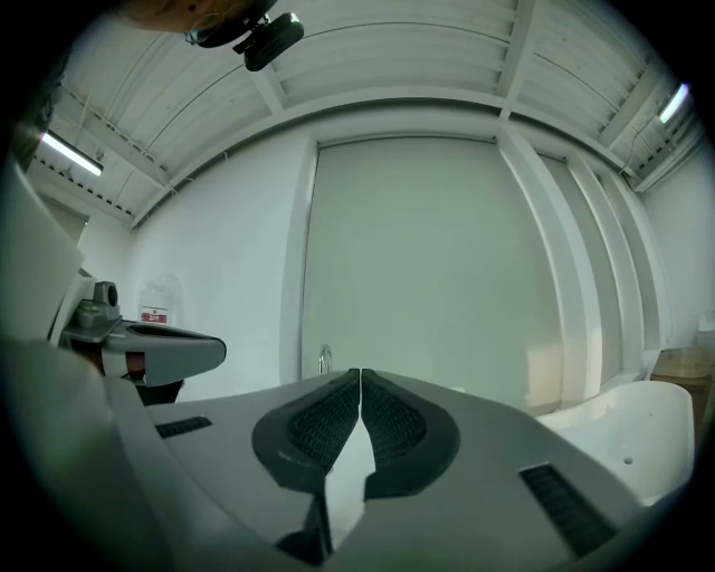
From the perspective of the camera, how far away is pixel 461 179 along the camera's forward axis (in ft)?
2.98

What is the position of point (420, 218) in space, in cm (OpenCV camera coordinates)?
(34.4, -37.4, 87.5)

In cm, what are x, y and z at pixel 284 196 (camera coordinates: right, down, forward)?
(-42.7, -51.2, 85.6)

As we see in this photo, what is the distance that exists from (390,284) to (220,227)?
1.14m

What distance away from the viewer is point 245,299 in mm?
738

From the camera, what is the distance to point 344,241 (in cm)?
89.9

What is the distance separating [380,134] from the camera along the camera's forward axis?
108.0 cm

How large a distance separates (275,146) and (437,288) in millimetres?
1543

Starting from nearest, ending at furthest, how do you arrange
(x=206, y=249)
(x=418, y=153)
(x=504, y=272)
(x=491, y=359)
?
(x=491, y=359) → (x=504, y=272) → (x=206, y=249) → (x=418, y=153)

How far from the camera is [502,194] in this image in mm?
849

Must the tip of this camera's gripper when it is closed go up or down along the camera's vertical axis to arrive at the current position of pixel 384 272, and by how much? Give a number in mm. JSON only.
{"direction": "up", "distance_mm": 119}

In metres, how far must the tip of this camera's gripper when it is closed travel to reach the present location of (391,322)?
0.69

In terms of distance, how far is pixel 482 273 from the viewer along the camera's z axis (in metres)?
0.76

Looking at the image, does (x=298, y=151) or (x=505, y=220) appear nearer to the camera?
(x=505, y=220)

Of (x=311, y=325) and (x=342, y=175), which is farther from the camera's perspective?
(x=342, y=175)

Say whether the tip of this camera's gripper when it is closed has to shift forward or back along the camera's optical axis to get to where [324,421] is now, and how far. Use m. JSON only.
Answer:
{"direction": "back", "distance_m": 0.041}

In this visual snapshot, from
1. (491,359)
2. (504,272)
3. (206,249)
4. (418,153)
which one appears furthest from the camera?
(418,153)

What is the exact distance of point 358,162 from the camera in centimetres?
104.5

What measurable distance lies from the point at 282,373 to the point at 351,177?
3.950 feet

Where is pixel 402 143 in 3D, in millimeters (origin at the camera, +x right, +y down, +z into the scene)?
(336, -1090, 1050)

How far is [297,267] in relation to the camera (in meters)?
0.85

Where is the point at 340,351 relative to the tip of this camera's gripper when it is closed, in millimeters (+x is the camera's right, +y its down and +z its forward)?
(-82, 260, 660)

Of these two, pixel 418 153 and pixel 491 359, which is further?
pixel 418 153

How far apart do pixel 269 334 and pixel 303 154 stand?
3.689 feet

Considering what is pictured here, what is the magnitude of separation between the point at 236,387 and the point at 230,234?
862mm

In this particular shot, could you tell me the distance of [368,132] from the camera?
107.1cm

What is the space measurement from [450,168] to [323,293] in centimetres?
118.1
